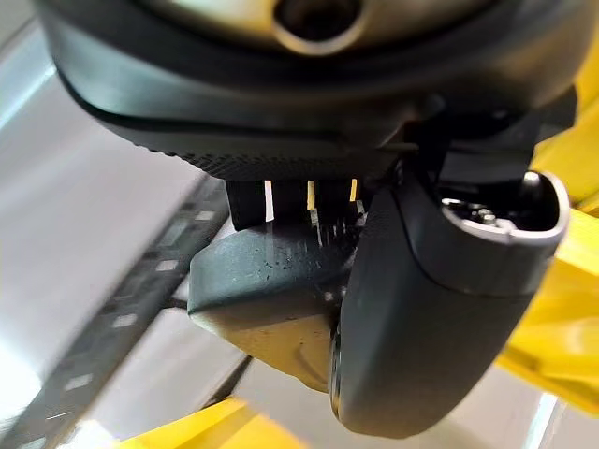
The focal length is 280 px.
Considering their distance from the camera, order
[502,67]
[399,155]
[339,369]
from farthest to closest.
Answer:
1. [339,369]
2. [399,155]
3. [502,67]

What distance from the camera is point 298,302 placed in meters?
0.093

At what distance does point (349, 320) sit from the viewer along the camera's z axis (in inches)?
3.06

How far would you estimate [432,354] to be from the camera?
62 millimetres

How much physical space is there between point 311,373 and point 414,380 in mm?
75

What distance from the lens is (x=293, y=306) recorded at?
0.094 metres

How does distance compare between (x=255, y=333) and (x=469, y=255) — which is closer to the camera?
(x=469, y=255)

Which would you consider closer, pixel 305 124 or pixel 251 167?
pixel 305 124

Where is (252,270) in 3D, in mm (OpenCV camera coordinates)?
(-22, 12, 101)

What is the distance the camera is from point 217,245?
0.120 metres

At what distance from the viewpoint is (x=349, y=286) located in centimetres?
7.8

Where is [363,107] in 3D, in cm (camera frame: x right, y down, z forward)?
(0.8, -2.1, 4.5)

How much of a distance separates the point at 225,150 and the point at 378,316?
48 mm

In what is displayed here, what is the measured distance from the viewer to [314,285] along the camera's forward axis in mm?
90

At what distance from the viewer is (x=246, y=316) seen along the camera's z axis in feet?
0.333

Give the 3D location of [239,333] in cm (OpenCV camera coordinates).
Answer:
(-2.9, 3.7, 11.0)

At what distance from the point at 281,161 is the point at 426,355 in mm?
55

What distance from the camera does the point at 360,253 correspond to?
71mm

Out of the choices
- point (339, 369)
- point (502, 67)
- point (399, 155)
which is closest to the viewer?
point (502, 67)

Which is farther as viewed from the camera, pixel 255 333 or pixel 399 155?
pixel 255 333

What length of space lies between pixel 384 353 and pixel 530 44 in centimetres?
6.1

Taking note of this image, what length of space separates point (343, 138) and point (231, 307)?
0.074 metres
